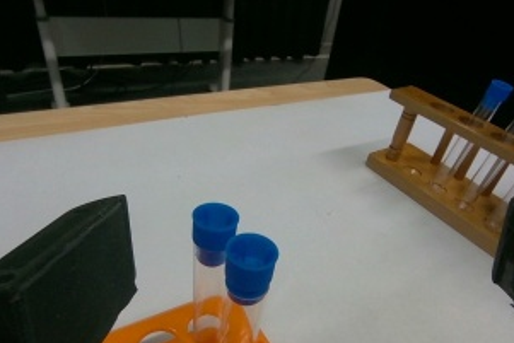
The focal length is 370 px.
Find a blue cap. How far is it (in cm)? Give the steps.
Position in the image: (251, 251)
Edges: (251, 234), (251, 302)
Span in the image = 302 - 234 = 68 px
True span ~ 2.2 cm
Depth = focal length * true span / span in the image = 370 * 2.2 / 68 = 12.0 cm
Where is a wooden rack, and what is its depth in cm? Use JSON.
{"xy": [400, 162], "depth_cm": 38.2}
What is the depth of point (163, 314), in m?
0.169
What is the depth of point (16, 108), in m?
1.568
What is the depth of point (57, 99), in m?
1.510
